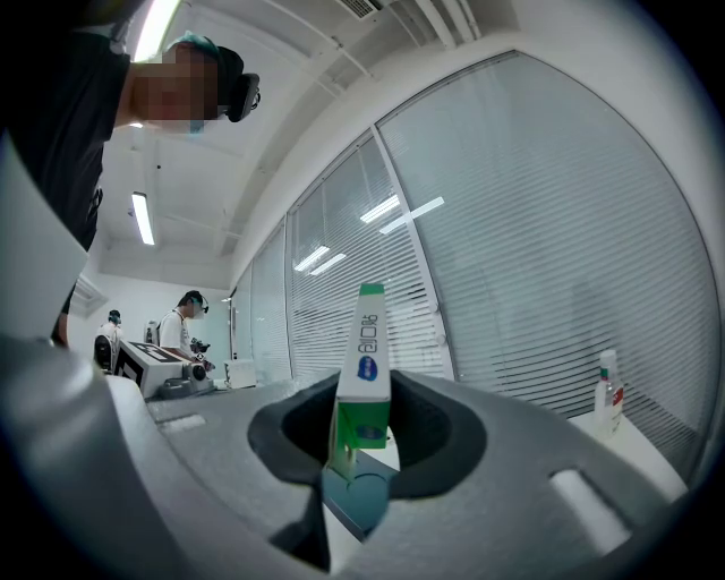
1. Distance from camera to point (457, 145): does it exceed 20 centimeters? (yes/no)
yes
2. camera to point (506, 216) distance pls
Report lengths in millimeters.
Point (506, 216) appears at a camera distance of 439 millimeters.
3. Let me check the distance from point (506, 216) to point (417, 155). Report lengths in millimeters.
Going straight from point (506, 216) to point (417, 155) covers 515 millimeters.
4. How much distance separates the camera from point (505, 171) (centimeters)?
Point (505, 171) appears at a camera distance of 43.6 centimeters.
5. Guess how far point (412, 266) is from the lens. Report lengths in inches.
In camera coordinates, point (412, 266) has a depth of 25.7 inches.
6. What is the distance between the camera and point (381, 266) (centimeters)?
The estimated depth of point (381, 266) from the camera is 75.4 centimeters.
